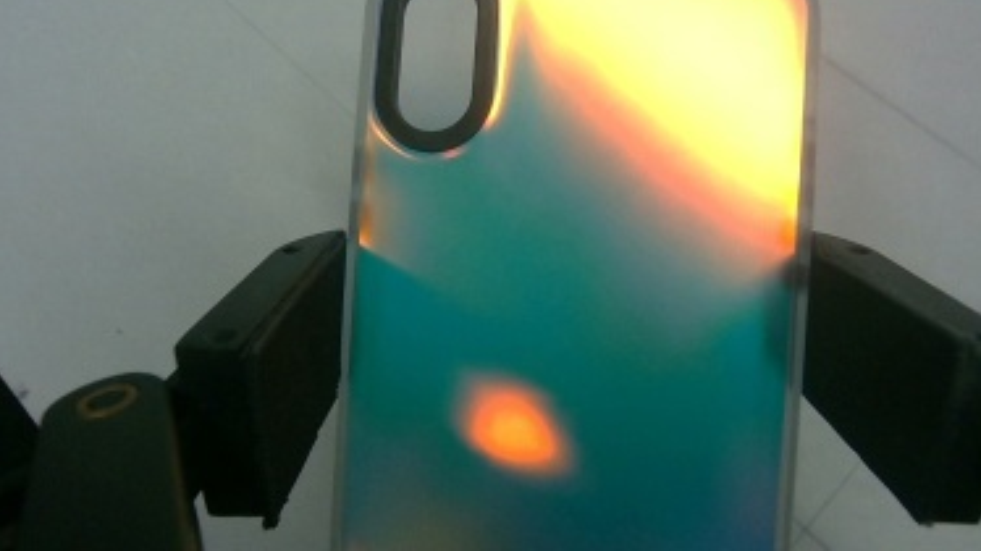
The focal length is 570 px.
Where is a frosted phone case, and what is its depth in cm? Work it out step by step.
Position in the image: (578, 229)
Edge pixels: (355, 241), (800, 256)
Size in the image = sqrt((800 - 355)^2 + (256 - 241)^2) = 445 px
True size: about 6.4 cm
Depth = focal length * true size / size in the image = 570 * 6.4 / 445 = 8.2 cm
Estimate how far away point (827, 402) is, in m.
0.081
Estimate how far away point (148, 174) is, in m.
0.154
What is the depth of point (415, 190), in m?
0.083
